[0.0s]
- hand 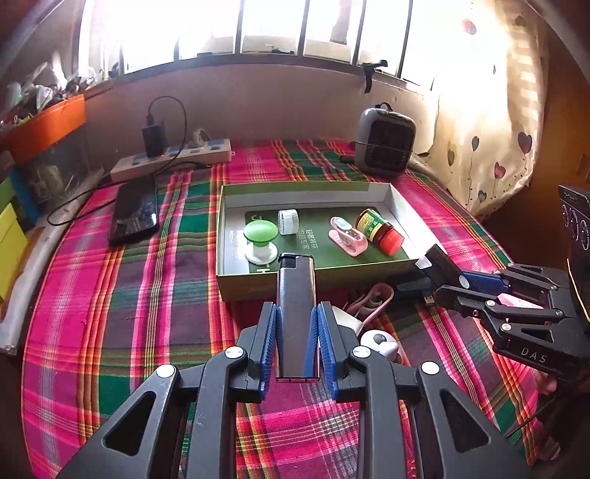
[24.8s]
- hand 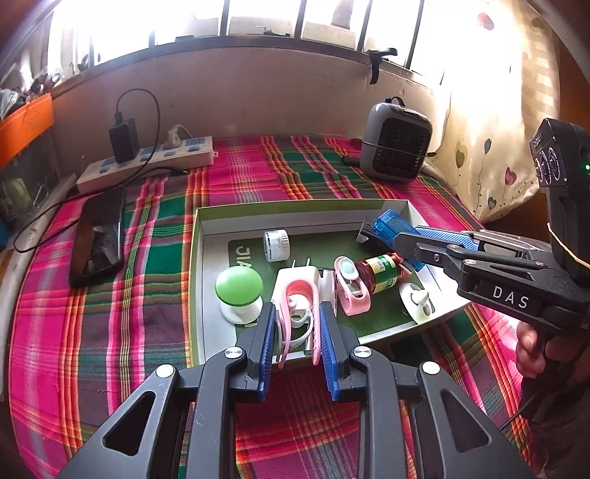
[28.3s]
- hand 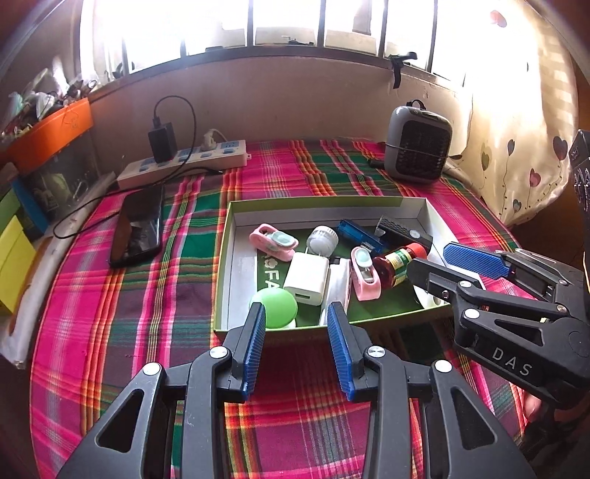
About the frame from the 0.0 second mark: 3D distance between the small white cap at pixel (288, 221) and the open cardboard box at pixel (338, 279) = 85 mm
